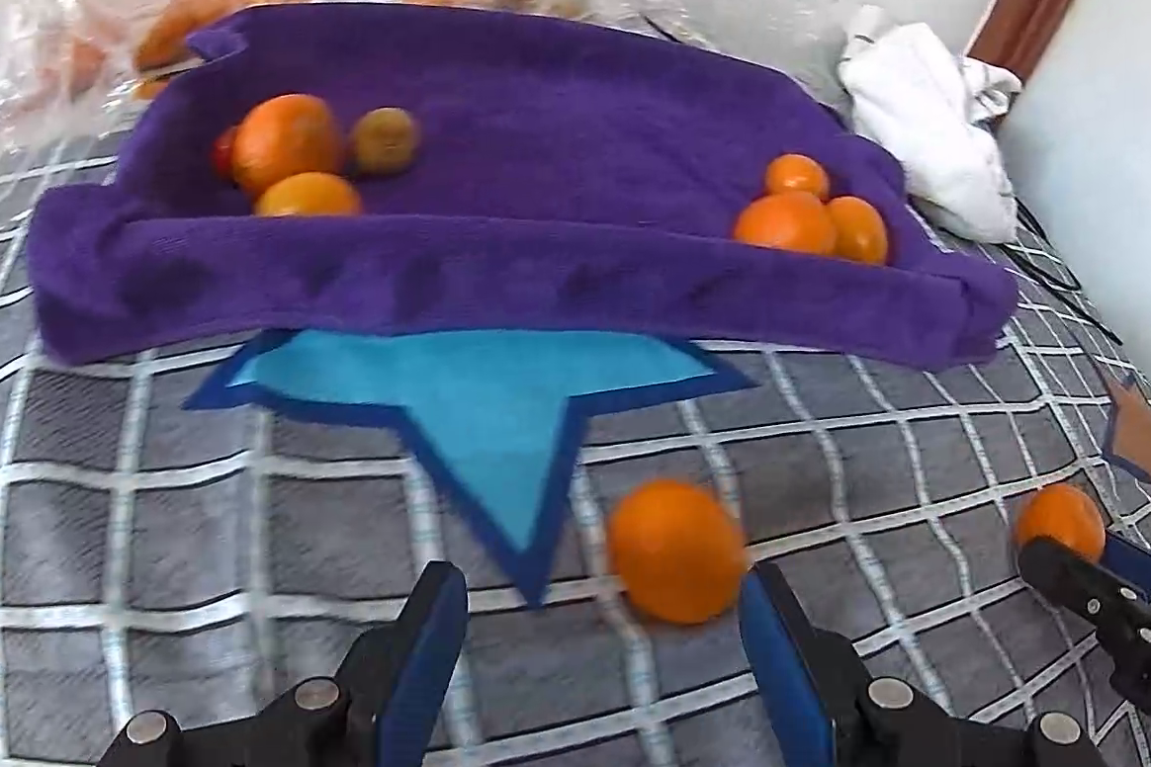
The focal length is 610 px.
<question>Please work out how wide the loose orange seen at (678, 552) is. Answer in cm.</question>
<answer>3.1 centimetres.</answer>
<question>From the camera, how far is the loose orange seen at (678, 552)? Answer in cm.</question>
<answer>13.4 centimetres.</answer>
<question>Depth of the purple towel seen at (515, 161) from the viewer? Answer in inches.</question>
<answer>9.4 inches.</answer>
